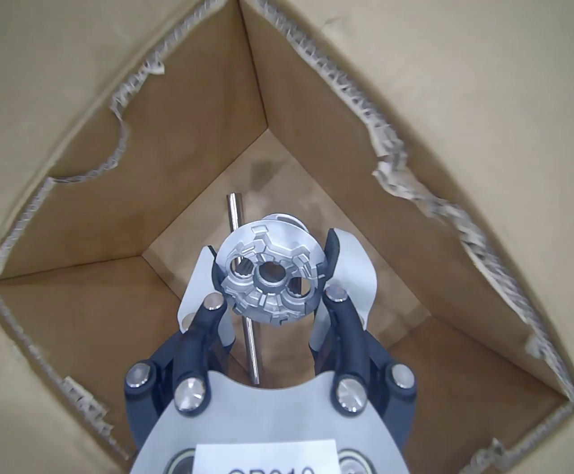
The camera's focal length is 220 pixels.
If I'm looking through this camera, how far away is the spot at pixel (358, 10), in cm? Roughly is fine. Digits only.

9

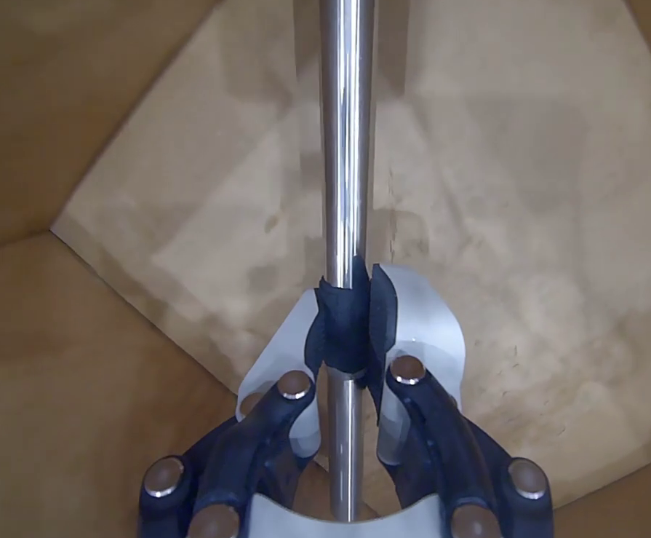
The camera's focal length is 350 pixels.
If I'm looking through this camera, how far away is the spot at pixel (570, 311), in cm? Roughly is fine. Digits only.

14

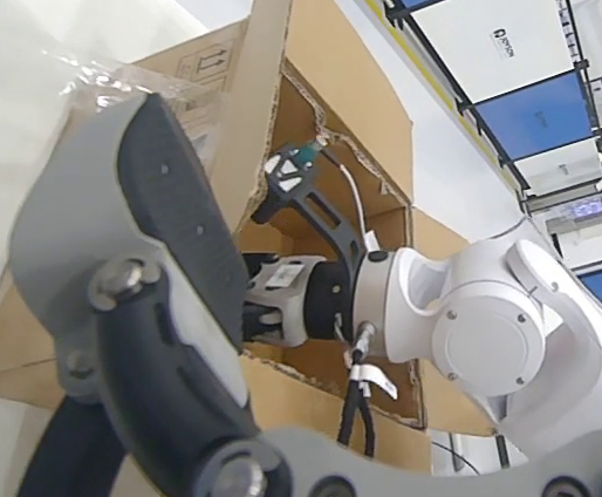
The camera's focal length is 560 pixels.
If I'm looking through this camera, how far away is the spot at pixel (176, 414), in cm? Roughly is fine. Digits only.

8

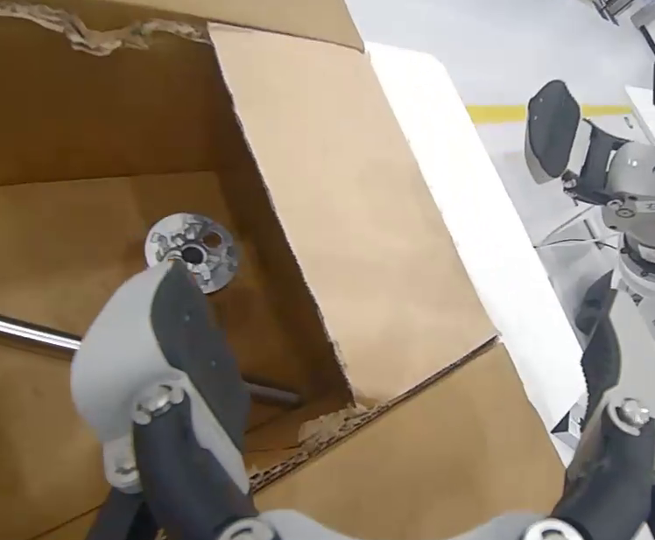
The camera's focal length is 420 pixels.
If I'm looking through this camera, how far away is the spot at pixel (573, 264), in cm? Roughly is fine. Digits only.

187

